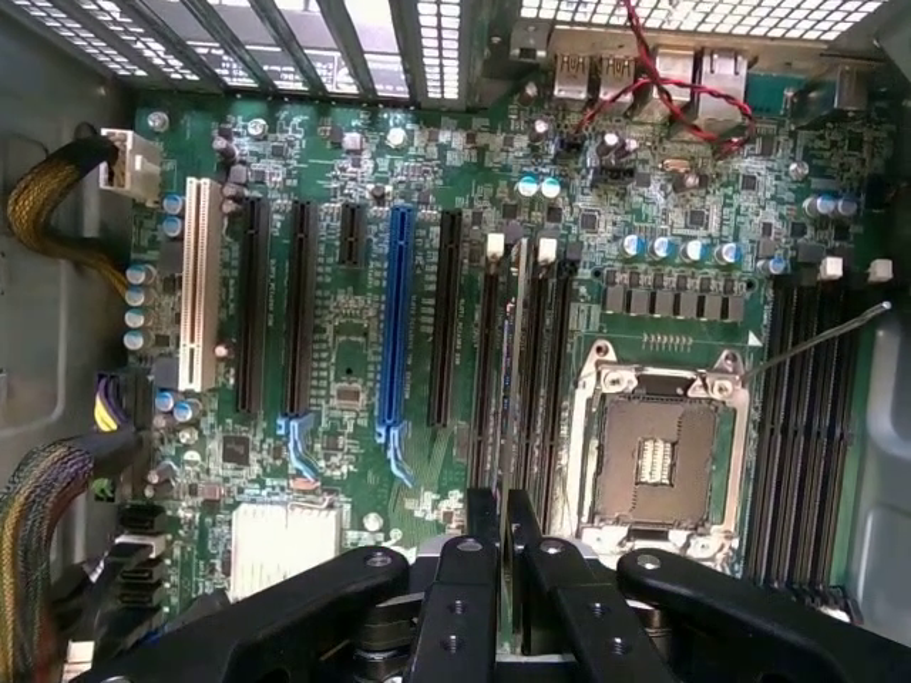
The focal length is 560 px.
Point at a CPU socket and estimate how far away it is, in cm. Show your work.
Location: (662, 461)
Edge pixels: (569, 442), (743, 460)
Apparent span = sqrt((743 - 569)^2 + (460 - 442)^2) = 175 px
Real span: about 7.7 cm
Depth = focal length * real span / apparent span = 560 * 7.7 / 175 = 24.6 cm
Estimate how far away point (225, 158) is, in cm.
23.4
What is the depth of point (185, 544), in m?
0.25
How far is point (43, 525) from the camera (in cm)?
16.3
